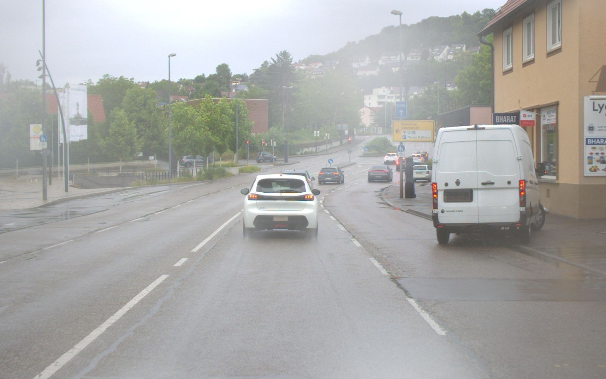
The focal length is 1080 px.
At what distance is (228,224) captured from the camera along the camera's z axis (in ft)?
93.7

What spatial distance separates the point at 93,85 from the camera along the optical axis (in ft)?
260

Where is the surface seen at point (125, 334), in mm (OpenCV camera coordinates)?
(-1616, 1362, 9980)

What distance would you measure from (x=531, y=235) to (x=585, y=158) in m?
8.83

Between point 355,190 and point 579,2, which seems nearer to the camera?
point 579,2

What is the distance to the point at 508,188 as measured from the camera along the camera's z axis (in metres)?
22.1

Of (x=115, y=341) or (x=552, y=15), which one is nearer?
(x=115, y=341)

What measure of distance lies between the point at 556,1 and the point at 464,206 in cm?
1380

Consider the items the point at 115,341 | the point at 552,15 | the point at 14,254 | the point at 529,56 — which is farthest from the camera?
the point at 529,56

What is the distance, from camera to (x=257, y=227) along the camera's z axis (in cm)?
2340

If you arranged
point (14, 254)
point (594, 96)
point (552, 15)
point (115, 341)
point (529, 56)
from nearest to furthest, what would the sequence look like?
point (115, 341)
point (14, 254)
point (594, 96)
point (552, 15)
point (529, 56)

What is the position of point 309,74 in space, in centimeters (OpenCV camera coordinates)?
(45, -606, 5914)

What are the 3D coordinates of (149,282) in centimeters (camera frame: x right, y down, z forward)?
(-204, 130, 1461)

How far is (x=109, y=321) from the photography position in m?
11.0

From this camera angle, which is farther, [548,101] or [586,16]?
[548,101]

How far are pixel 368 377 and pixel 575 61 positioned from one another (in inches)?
991

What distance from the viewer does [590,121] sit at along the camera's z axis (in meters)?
30.1

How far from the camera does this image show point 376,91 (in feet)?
194

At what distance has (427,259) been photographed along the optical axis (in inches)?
729

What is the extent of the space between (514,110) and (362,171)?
19.5m

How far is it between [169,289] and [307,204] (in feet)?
33.4

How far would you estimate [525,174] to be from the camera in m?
22.0

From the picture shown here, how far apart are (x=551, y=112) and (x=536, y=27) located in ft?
12.5
